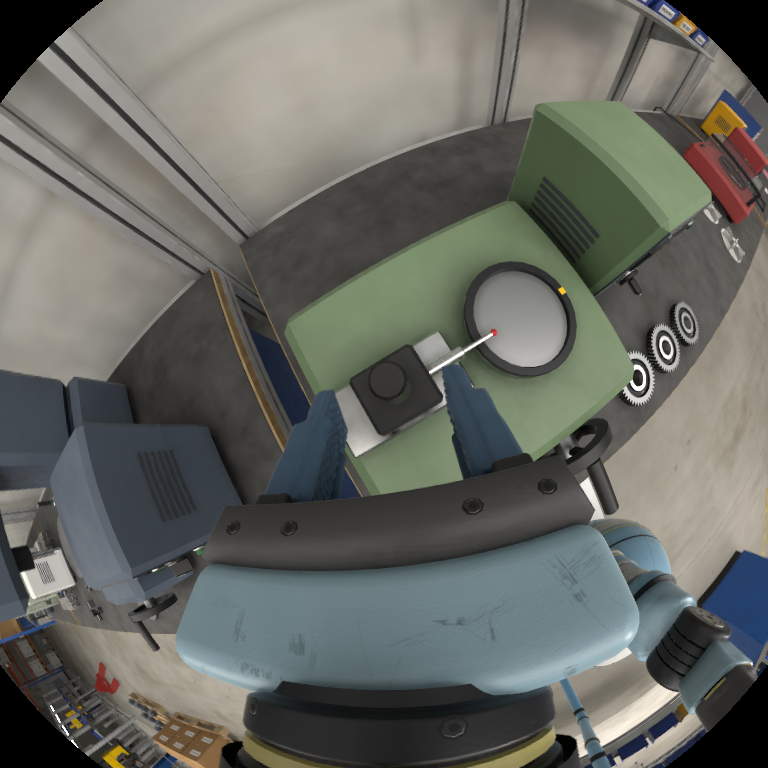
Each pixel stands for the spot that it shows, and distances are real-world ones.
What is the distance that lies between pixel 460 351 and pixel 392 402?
0.236ft

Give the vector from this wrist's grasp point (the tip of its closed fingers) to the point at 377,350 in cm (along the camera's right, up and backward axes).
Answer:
(-1.0, 3.9, -10.4)

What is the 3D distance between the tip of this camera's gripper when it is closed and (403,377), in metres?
0.014

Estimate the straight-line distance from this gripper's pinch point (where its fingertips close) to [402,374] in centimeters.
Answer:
1.5

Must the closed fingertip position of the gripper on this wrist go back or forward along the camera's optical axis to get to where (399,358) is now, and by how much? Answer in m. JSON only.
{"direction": "forward", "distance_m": 0.055}

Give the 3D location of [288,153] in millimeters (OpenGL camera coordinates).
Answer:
(-188, 453, -413)

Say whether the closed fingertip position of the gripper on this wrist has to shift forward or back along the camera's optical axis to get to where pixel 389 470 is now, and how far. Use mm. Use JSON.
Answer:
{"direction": "forward", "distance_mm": 90}

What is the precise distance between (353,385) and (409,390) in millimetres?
45

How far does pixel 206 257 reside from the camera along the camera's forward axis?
458 millimetres

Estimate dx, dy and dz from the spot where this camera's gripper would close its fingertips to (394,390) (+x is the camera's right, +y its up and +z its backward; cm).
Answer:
(0.1, 0.5, -0.2)

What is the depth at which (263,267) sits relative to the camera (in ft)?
1.431

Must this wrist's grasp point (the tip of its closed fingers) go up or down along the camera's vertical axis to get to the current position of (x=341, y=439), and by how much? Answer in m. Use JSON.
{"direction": "down", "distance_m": 0.020}

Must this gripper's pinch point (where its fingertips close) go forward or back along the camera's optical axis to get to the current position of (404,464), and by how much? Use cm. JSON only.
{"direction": "forward", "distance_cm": 8.9}

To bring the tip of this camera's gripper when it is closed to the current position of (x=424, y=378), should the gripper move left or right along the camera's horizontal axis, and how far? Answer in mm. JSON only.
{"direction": "right", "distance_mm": 25}

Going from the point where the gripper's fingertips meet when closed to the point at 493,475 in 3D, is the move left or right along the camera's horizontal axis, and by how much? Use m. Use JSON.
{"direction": "right", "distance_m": 0.022}

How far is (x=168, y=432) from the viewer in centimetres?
30.6

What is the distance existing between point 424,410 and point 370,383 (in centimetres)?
6.1

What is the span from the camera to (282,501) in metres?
0.081

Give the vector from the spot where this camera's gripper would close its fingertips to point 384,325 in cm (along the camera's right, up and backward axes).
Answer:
(-0.4, 6.2, -10.6)

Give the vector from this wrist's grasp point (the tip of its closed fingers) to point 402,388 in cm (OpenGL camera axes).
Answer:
(0.6, 0.6, -0.2)
